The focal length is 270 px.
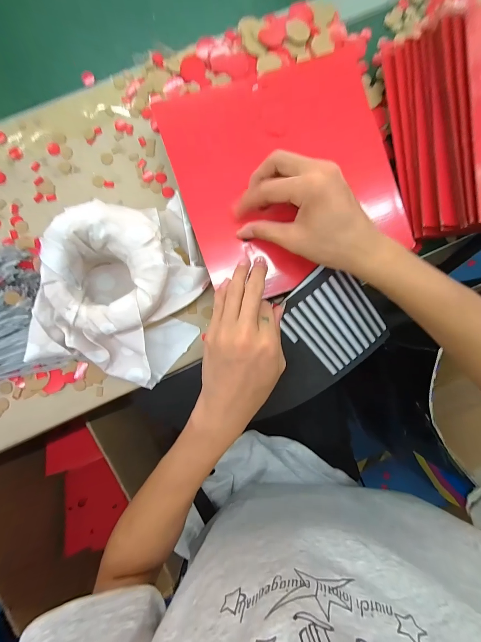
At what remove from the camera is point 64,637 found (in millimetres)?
213

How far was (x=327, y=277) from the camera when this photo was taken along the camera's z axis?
27.0 centimetres

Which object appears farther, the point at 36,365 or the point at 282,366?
the point at 36,365

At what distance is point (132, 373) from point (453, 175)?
392mm

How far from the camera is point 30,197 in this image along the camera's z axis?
0.304m

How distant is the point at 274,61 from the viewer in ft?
1.018

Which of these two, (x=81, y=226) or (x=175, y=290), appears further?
(x=175, y=290)

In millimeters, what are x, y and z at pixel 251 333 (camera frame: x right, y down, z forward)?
(10, 11, 232)

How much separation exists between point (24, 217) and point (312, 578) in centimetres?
43.6

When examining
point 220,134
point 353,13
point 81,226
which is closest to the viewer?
point 81,226

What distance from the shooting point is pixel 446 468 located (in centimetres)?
34.2

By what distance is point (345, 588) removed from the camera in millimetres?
194

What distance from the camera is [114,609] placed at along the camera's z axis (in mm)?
235

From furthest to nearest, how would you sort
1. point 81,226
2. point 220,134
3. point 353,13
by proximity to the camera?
point 353,13
point 220,134
point 81,226

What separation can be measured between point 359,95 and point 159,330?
33.5 centimetres

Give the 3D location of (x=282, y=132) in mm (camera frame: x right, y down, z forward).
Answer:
(44, -198, 284)

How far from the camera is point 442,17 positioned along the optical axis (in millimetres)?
269

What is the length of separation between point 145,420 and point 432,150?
2.252ft

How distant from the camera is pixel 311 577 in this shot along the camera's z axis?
0.193 metres

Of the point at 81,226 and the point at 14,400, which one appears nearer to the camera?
the point at 81,226

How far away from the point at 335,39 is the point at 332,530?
535 mm

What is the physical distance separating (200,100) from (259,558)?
427 millimetres

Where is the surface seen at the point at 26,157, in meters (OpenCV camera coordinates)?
(-0.242, -0.186, 0.306)
